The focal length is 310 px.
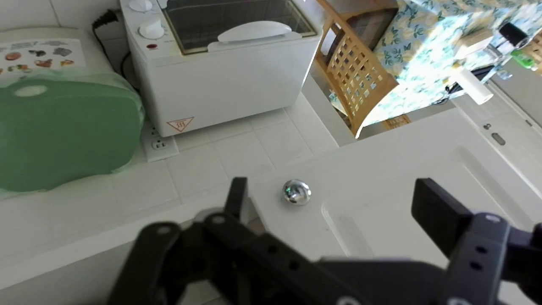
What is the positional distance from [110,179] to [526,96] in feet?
13.205

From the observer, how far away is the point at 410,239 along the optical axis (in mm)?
346

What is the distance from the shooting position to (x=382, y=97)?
1.499 metres

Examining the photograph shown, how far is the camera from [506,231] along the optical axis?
4.28 inches

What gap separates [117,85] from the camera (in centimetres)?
51.7

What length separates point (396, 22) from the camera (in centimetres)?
176.5

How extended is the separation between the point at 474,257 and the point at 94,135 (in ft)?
1.880

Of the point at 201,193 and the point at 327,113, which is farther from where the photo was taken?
the point at 327,113

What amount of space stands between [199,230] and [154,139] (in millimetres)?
612

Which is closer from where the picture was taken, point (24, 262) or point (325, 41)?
point (24, 262)

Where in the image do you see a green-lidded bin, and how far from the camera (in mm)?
[68, 131], 500 mm

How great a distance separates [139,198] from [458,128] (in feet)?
1.877

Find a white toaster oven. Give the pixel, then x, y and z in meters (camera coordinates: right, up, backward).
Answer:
(224, 84), at (-0.093, 0.133, -0.604)

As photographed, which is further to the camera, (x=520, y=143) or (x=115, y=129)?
(x=520, y=143)

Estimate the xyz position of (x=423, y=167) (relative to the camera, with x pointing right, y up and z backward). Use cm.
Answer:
(19.9, -1.9, -41.0)

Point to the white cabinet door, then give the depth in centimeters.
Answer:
(389, 199), 37.0 centimeters

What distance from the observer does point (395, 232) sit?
13.68 inches

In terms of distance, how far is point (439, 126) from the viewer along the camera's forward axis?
0.461 m

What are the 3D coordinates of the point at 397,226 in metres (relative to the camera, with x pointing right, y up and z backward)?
(0.142, -0.084, -0.352)

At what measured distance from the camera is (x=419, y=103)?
7.472 ft
